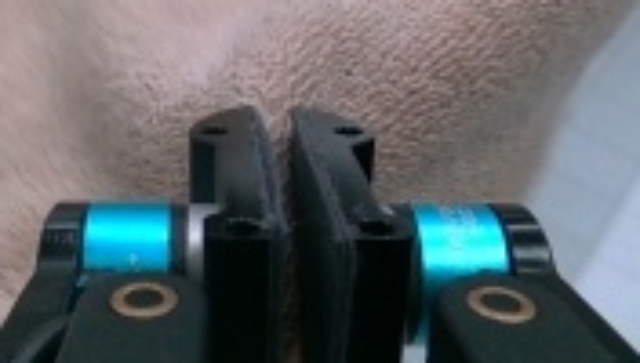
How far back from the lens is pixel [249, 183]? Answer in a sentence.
It's 9.0 centimeters away.

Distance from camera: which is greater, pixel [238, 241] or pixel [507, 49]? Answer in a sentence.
Pixel [507, 49] is farther.

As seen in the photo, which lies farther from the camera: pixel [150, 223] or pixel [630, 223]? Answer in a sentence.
Pixel [630, 223] sits farther back.

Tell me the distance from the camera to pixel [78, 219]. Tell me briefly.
Around 8.4 centimeters.

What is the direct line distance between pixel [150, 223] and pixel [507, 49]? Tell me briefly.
About 8.3 centimeters apart.

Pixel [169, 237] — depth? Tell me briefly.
About 8.3 centimeters.

